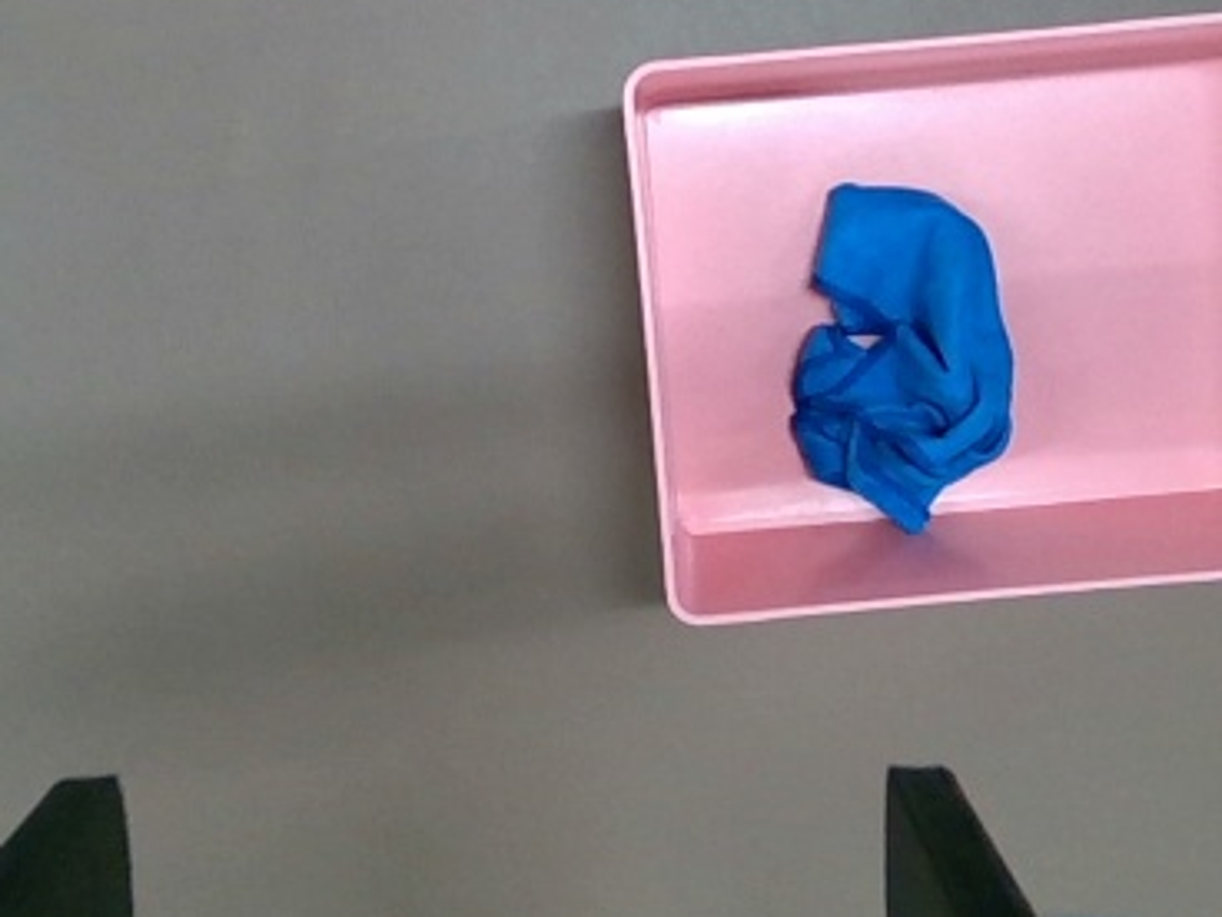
Edge to edge, the cloth spans 9.9 cm.
The physical length of the cloth comes to roughly 15.8 cm.
distance from the cloth at 904,380 to the pink bin at 1177,181 is roughly 16.6 cm
